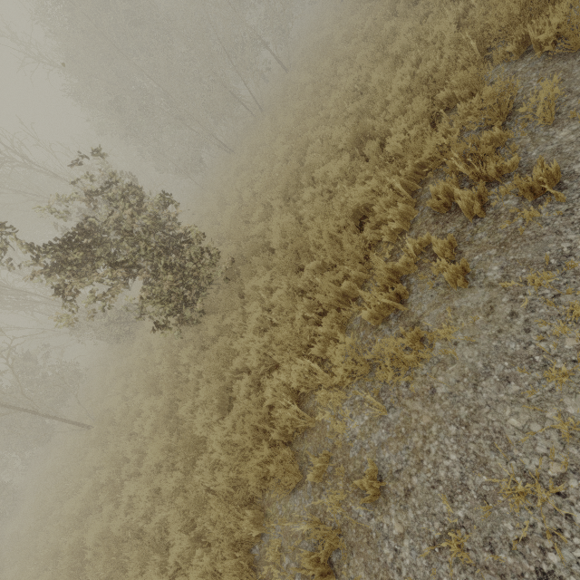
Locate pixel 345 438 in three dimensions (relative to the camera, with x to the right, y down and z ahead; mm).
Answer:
(678, 1801, 3525)

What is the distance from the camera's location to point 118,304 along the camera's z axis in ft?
50.7

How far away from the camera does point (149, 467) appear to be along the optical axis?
668 centimetres

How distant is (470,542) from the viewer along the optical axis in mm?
2281

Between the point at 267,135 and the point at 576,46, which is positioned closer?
the point at 576,46

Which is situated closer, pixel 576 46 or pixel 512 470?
pixel 512 470

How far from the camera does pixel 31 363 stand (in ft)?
52.5

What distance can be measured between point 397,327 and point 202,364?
5271 millimetres

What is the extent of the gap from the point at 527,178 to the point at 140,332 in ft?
48.6

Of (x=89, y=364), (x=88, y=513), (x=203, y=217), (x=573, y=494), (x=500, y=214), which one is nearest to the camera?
(x=573, y=494)

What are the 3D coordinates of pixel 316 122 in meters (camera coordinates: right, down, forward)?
(0.92, -5.77, 10.00)

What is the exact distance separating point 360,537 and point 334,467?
2.26 ft

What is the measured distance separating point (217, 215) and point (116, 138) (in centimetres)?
1971

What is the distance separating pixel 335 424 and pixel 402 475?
901 millimetres

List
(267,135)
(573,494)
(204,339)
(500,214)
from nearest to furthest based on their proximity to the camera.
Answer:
1. (573,494)
2. (500,214)
3. (204,339)
4. (267,135)

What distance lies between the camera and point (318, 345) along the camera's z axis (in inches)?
180

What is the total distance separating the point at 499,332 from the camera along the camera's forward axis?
9.37 feet

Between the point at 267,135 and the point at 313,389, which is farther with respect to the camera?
the point at 267,135

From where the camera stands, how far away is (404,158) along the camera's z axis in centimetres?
534

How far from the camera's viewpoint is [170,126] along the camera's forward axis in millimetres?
21125

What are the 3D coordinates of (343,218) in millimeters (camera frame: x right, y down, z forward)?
(1037, -1391, 5672)

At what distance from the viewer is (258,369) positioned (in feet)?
18.1

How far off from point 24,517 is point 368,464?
1756 cm
